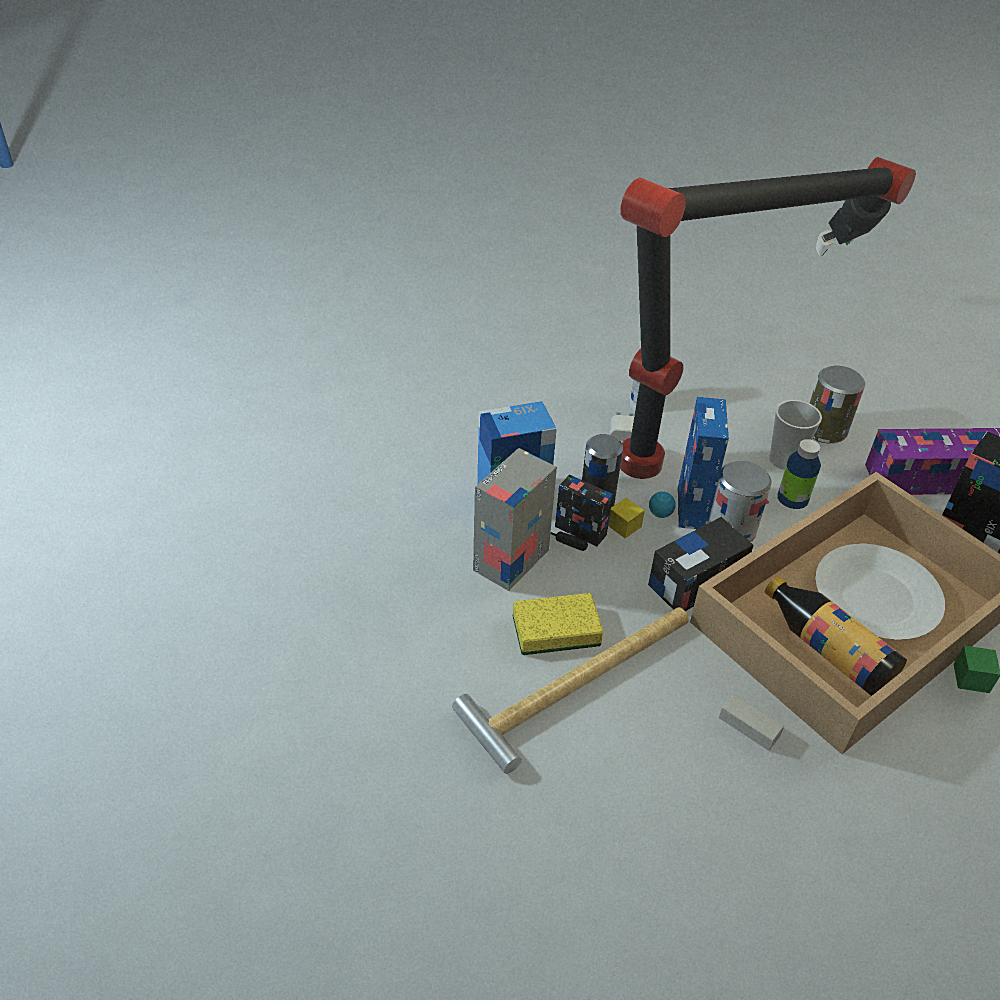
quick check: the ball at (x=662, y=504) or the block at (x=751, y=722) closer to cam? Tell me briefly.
the block
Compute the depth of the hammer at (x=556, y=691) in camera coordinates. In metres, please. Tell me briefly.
Roughly 1.3 meters.
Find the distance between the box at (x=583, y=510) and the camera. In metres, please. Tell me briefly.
The camera is 1.5 meters from the box at (x=583, y=510).
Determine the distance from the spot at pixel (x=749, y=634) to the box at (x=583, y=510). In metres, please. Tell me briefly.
Around 0.3 meters.
